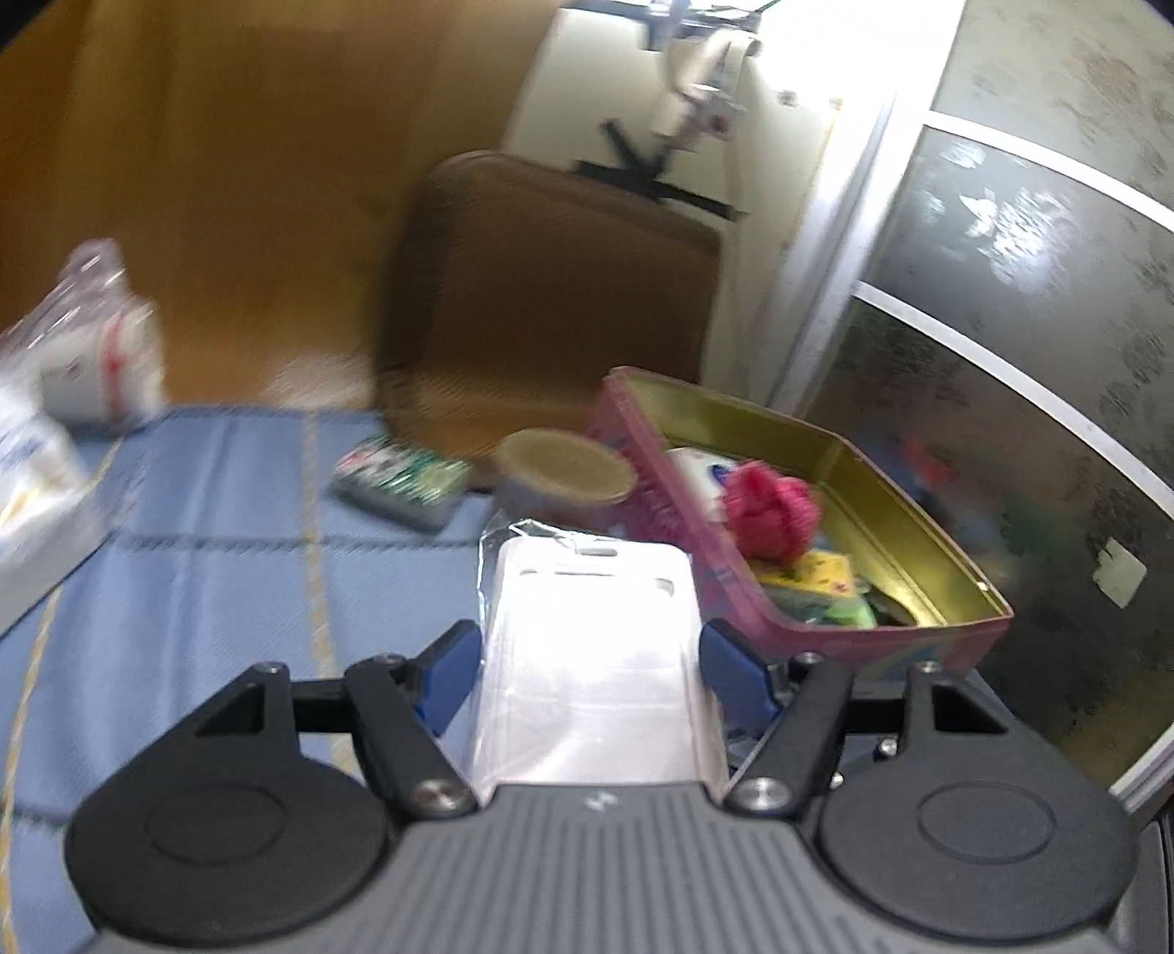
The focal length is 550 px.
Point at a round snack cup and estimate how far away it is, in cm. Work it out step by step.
Pixel: (566, 470)
Edge pixels: (494, 467), (633, 490)
Apparent size = sqrt((633 - 494)^2 + (490 - 467)^2) = 141 px
Real size ≈ 8.8 cm
Distance = focal length * real size / apparent size = 550 * 8.8 / 141 = 34.3 cm
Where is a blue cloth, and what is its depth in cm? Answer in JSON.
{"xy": [221, 573], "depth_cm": 23.8}
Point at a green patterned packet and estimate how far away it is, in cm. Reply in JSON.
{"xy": [400, 478], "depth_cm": 33.1}
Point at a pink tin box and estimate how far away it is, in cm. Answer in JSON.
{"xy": [866, 639], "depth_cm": 27.5}
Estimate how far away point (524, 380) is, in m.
0.528
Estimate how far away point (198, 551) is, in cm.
24.2
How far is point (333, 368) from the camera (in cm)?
45.0
